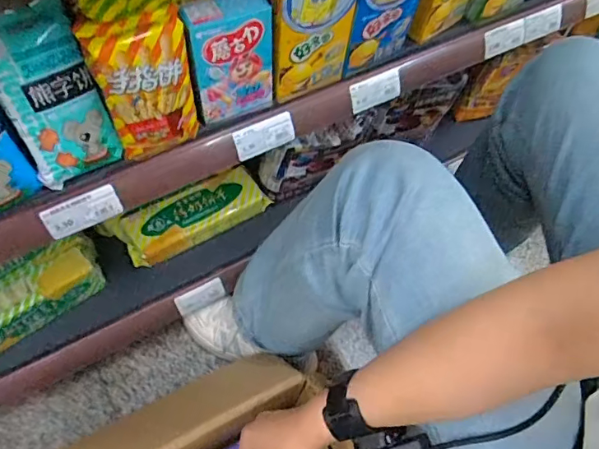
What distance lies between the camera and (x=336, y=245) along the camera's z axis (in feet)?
1.53

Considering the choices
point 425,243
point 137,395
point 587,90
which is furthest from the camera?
point 137,395

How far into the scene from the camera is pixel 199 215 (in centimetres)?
79.2

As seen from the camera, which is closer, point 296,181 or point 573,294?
point 573,294

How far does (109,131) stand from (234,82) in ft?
0.47

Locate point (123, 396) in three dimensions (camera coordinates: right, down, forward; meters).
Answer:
(-0.294, 0.287, 0.814)

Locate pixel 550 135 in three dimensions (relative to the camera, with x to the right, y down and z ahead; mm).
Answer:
(287, -102, 558)

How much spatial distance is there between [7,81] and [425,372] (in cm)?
43.3

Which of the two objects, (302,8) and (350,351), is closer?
(302,8)

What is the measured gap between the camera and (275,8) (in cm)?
48.5

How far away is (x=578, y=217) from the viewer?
51.5 cm

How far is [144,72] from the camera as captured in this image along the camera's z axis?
45.2cm

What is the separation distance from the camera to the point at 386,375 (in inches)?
15.25

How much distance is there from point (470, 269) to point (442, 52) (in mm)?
387

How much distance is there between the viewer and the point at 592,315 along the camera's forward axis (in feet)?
0.99

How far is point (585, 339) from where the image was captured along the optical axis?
1.017 ft

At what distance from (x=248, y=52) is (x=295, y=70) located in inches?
2.95

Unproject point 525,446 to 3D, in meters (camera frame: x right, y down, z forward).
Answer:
(0.180, 0.177, 0.390)

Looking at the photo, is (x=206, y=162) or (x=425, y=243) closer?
(x=425, y=243)

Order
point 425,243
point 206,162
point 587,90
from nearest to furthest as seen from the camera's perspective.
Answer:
point 425,243, point 587,90, point 206,162

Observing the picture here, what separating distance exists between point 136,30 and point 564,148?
0.47 m

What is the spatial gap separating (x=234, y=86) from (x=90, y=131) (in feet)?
0.52

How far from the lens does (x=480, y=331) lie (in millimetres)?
346
